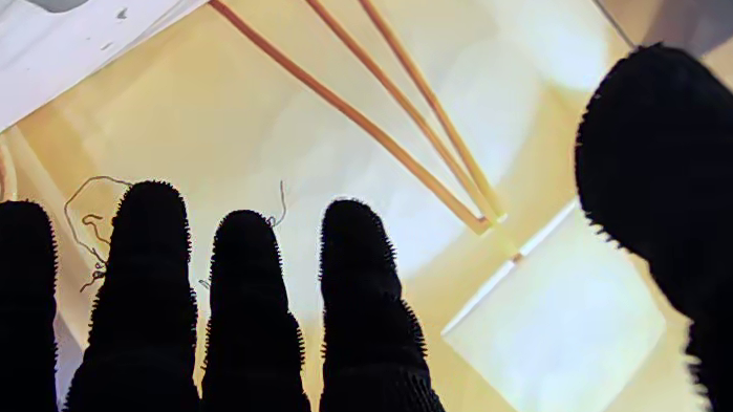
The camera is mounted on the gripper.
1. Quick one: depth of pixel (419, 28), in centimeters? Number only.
63.7
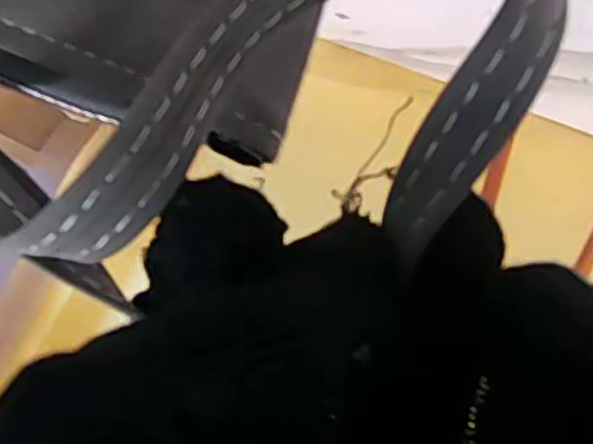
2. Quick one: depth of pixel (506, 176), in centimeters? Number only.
49.6
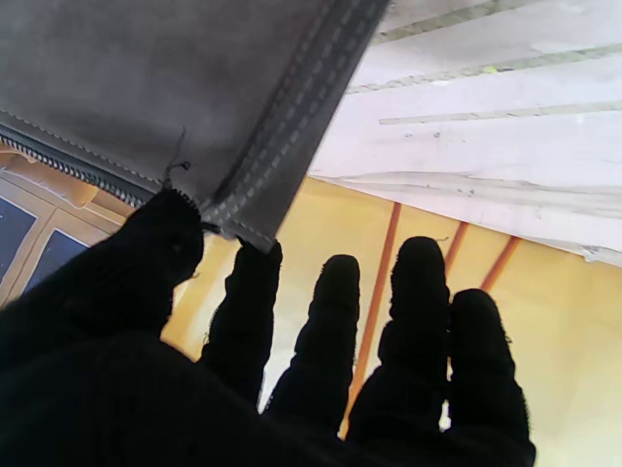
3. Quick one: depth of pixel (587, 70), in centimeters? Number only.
20.9
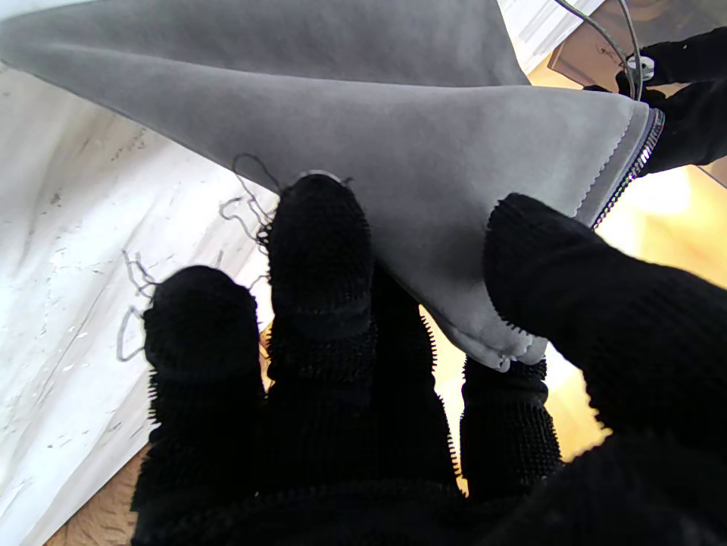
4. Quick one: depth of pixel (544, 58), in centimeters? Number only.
66.0
